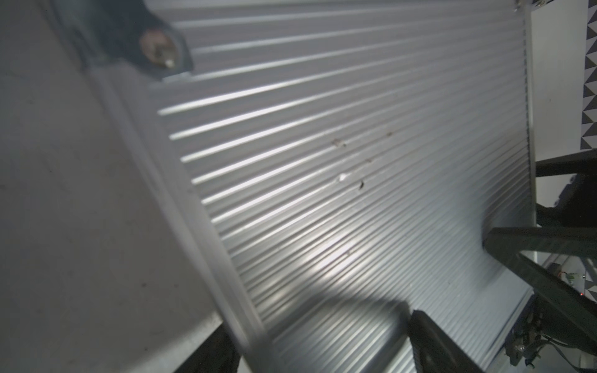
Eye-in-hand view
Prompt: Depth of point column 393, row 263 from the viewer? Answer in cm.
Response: 8.4 cm.

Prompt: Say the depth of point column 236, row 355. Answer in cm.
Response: Maybe 8.0 cm.

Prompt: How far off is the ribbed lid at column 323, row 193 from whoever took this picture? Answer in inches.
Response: 2.5 in or so.

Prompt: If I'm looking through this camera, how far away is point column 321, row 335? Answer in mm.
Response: Roughly 72 mm.

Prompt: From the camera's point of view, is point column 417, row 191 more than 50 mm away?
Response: yes

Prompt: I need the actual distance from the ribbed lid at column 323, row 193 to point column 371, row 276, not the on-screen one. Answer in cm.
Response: That's roughly 3.9 cm.

